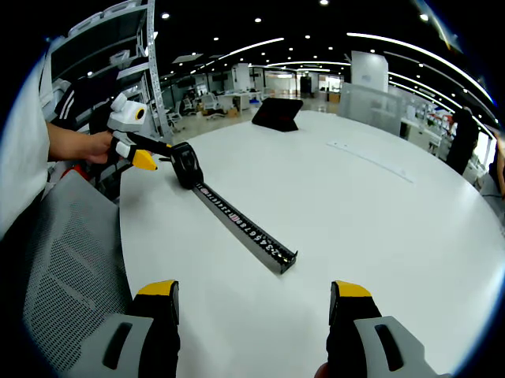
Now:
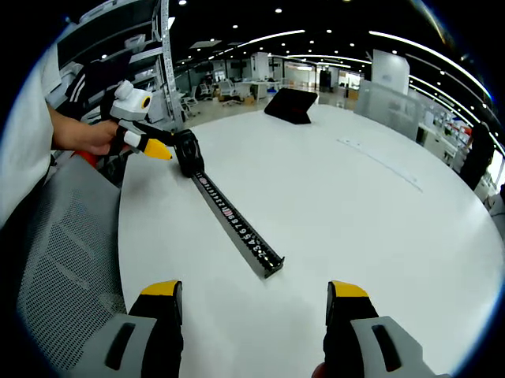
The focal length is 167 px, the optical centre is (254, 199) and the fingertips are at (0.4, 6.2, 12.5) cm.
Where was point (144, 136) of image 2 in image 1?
[133, 147]
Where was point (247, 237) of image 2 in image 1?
[258, 238]
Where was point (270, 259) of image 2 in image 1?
[284, 255]
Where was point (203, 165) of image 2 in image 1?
[202, 176]
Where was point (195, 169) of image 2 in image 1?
[194, 180]
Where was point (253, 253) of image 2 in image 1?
[267, 252]
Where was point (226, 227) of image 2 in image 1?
[235, 232]
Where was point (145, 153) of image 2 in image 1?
[135, 164]
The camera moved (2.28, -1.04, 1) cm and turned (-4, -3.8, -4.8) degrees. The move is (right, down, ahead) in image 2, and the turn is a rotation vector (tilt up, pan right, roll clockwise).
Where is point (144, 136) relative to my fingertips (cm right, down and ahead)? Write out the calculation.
Same point in image 1: (133, 147)
Lens distortion: too large to triangulate
Depth ≈ 20.9 cm
Right of the camera ≈ -17.6 cm
Down from the camera ≈ -10.0 cm
From the fingertips = (right, down, depth) − fingertips = (-17.6, -10.0, 20.9) − (0.4, 6.2, 12.5) = (-18.0, -16.2, 8.4) cm
If I closed now, would that point be between the fingertips? no
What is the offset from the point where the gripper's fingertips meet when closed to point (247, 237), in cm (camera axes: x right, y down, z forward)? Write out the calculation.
Same point in image 1: (258, 238)
Lens distortion: small
Corrected for the turn = (258, 238) rotated by (4, 3.8, 4.8) degrees = (266, 227)
Shift in x = 266 − 247 = 19 px
Pixels from centre = 266 − 254 = 12 px
Depth = (focal length × move right − pixels from centre × move ahead) / shift = (167 × 2.28 − 12 × 1) / 19 = (380.76 − 12) / 19 = 368.76 / 19 = 19.4 cm
Right of the camera = (x − centre x) × depth / focal length = (247 − 254) × 19.4 / 167 = -0.8 cm
Down from the camera = (y − centre y) × depth / focal length = (237 − 199) × 19.4 / 167 = 4.4 cm
From the fingertips = (right, down, depth) − fingertips = (-0.8, 4.4, 19.4) − (0.4, 6.2, 12.5) = (-1.2, -1.8, 6.9) cm
If I closed now, would that point be between the fingertips? no
